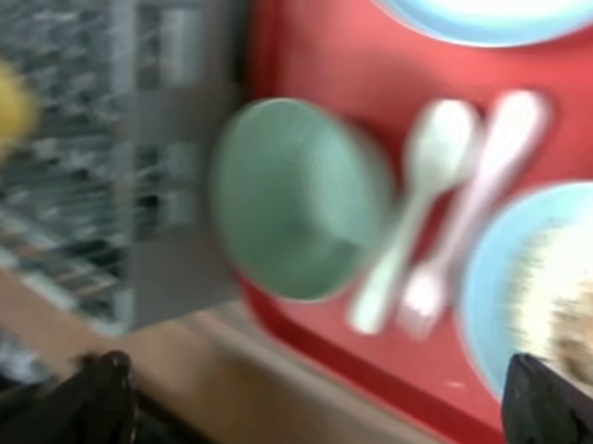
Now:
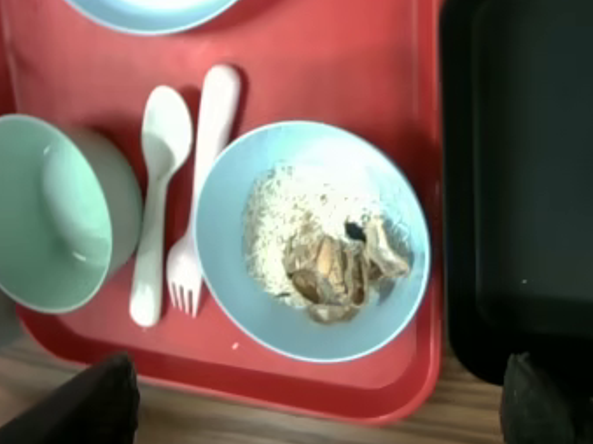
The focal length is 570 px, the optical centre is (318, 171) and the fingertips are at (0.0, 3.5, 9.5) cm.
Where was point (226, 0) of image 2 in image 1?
[558, 25]
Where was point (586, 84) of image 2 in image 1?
out of view
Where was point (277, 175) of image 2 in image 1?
[562, 227]
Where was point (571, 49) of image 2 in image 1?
out of view
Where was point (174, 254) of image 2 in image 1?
[415, 274]
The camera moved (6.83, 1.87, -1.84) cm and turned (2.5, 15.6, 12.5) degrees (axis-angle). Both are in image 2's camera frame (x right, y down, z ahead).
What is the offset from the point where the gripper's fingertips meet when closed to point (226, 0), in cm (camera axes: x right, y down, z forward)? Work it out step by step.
Same point in image 1: (558, 25)
Lens distortion: small
Corrected for the turn = (558, 25) rotated by (-2.5, -15.6, -12.5) degrees = (359, 31)
Parallax in x = 359 - 226 = 133 px
Pixels from centre = 359 - 318 = 41 px
Depth = (focal length * move right - pixels from centre * move ahead) / parallax = (570 * 6.83 - 41 * (-1.84)) / 133 = (3893.1 - (-75.44)) / 133 = 3968.54 / 133 = 29.8 cm
Right of the camera = (x - centre x) * depth / focal length = (226 - 318) * 29.8 / 570 = -4.8 cm
Down from the camera = (y - centre y) * depth / focal length = (0 - 171) * 29.8 / 570 = -8.9 cm
From the fingertips = (right, down, depth) - fingertips = (-4.8, -8.9, 29.8) - (0.0, 3.5, 9.5) = (-4.8, -12.4, 20.3) cm
Would the fingertips close on that exact spot? no
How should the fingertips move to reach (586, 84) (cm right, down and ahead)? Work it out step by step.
Same point in image 1: out of view, so can't triangulate
Depth by eye ≈ 25.3 cm
Right of the camera = (x - centre x) * depth / focal length = (586 - 318) * 25.3 / 570 = 11.9 cm
Down from the camera = (y - centre y) * depth / focal length = (84 - 171) * 25.3 / 570 = -3.9 cm
From the fingertips = (right, down, depth) - fingertips = (11.9, -3.9, 25.3) - (0.0, 3.5, 9.5) = (11.9, -7.4, 15.8) cm
Would the fingertips close on that exact spot? no
